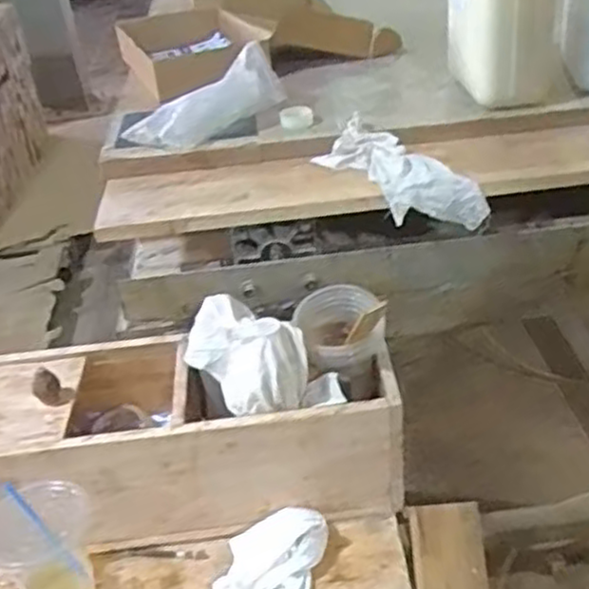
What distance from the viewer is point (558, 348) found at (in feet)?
6.20

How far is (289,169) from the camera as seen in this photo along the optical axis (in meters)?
1.03

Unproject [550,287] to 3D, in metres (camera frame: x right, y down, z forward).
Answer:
(0.375, -0.010, 1.063)

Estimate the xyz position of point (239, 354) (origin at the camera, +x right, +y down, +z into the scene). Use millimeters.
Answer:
(-64, 71, 883)

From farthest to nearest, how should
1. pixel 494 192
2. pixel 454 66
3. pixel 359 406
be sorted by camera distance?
pixel 454 66, pixel 494 192, pixel 359 406

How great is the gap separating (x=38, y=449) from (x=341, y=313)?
1.319ft

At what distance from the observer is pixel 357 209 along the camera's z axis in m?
0.95

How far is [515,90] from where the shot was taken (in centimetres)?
110.8

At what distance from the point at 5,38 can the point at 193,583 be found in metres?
1.98

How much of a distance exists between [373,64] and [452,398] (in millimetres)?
934

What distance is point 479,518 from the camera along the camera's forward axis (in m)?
1.37

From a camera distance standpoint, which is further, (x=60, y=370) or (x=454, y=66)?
(x=454, y=66)

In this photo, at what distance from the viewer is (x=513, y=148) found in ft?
3.34

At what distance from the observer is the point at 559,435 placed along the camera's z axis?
1697mm

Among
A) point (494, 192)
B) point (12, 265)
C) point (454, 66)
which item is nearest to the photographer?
point (494, 192)

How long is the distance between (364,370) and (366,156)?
0.983ft

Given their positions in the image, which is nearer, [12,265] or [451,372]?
[451,372]

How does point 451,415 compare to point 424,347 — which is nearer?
point 451,415

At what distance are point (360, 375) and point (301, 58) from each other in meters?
0.65

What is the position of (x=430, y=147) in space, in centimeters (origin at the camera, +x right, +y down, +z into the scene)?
(19.2, -20.6, 102.5)

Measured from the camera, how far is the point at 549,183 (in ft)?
3.13

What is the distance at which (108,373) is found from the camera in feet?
3.28

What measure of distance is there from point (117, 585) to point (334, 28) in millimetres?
958
